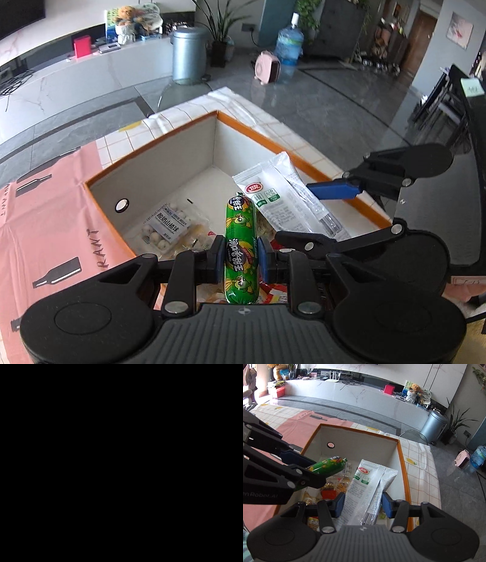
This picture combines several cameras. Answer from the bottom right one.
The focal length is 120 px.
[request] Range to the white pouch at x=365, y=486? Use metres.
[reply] The range from the camera to the white pouch at x=365, y=486 is 0.152 metres.
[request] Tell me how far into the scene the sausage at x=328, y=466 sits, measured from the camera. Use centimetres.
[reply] In this image, the depth of the sausage at x=328, y=466 is roughly 14.7 centimetres.
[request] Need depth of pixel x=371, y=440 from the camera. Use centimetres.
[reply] Pixel x=371, y=440 sits 31.0 centimetres from the camera.
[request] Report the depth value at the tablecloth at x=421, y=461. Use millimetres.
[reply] The distance from the camera to the tablecloth at x=421, y=461 is 442 millimetres.
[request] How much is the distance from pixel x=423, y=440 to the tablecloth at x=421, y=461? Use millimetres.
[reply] Measured in 3D, the distance from pixel x=423, y=440 to the tablecloth at x=421, y=461 is 1146 millimetres.
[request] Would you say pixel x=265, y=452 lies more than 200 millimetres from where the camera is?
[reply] Yes
